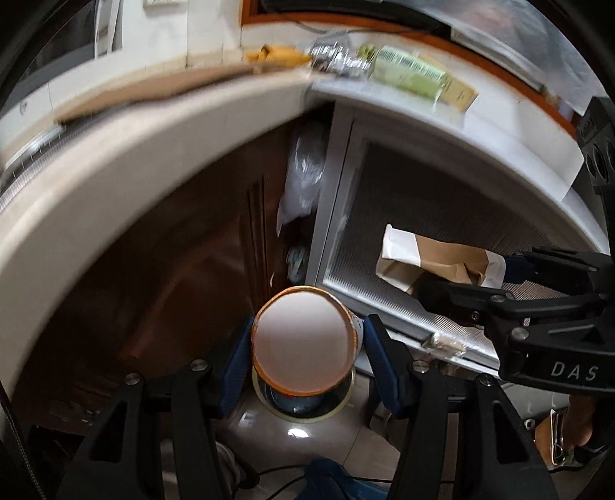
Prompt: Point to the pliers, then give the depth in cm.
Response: I don't see any pliers in this image.

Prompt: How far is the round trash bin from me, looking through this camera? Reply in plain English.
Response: That's 61.5 centimetres.

